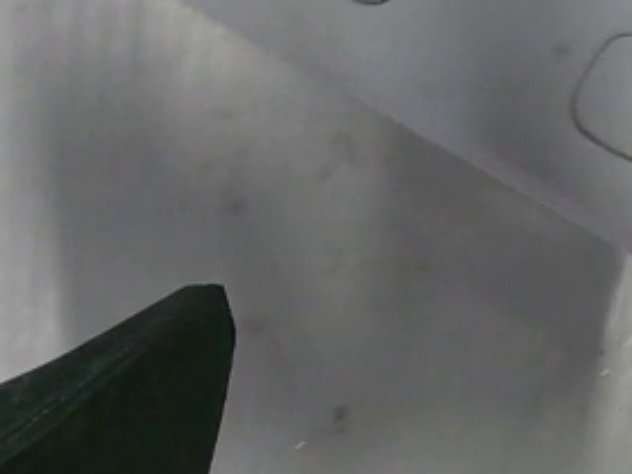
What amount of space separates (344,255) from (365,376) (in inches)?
0.85

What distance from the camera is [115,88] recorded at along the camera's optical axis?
0.16 metres

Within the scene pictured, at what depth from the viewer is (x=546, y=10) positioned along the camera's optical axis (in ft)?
0.41

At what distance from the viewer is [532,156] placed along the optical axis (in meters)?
0.13

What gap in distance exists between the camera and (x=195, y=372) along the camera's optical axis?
13.9 centimetres

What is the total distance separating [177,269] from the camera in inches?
6.46

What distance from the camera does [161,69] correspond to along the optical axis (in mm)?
156

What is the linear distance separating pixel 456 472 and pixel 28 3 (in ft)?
0.34

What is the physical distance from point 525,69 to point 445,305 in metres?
0.05

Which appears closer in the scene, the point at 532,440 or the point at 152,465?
the point at 152,465

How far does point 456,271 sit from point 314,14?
0.06 meters

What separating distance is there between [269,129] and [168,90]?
16 millimetres

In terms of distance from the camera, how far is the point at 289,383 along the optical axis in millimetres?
169

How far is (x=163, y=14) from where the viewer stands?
0.505 feet

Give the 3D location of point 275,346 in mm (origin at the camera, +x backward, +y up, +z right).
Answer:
(-168, -18, -6)

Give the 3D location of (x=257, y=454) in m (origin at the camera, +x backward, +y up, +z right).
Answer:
(-0.172, -0.036, -0.009)

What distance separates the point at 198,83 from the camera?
0.16m

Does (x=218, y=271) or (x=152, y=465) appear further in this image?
(x=218, y=271)

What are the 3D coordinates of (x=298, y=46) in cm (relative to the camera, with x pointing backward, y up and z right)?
(-12.6, 2.4, -0.2)

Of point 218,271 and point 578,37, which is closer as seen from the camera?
point 578,37

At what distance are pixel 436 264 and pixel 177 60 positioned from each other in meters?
0.05
